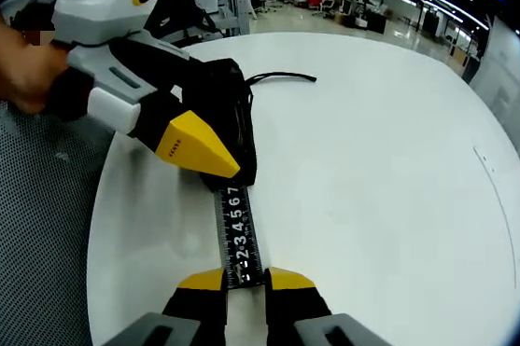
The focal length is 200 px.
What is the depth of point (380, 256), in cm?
12.1
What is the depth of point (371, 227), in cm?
13.5
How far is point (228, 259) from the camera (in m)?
0.116
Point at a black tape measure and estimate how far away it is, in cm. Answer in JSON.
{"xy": [243, 268], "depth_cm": 11.4}
